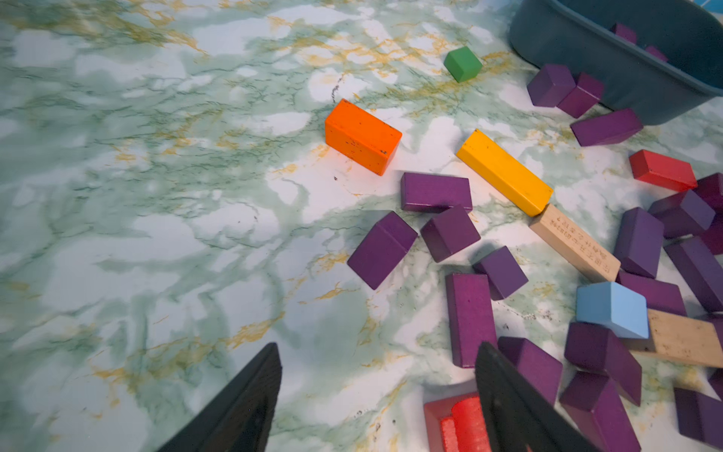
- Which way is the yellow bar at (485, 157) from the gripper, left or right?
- right
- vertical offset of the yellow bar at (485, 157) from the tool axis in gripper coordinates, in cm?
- up 2.3 centimetres
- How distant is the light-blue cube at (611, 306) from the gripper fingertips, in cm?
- roughly 20.0 centimetres
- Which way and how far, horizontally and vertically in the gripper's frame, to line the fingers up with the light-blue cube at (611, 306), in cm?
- right 17.6 centimetres, down 5.6 centimetres
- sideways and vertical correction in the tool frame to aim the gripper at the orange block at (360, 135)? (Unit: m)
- left 0.011 metres, up 0.047 metres
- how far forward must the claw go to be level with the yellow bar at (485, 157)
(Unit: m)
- roughly 0.172 metres
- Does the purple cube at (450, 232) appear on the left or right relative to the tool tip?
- right
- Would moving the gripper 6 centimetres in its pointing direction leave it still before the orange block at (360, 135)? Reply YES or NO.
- YES
